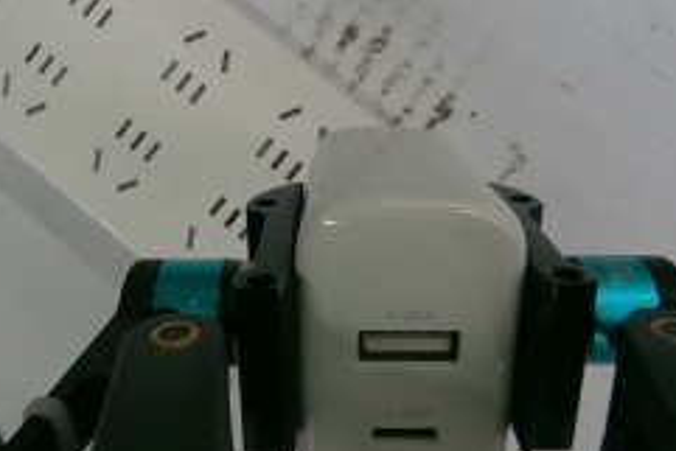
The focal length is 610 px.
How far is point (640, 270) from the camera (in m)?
0.084
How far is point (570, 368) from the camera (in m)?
0.078
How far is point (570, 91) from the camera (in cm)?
22.6
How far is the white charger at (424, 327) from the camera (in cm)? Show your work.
True size ≈ 2.8 cm
Edges: (301, 327), (514, 327)
Apparent size = 514 - 301 = 213 px
Distance = focal length × true size / apparent size = 610 × 2.8 / 213 = 8.0 cm
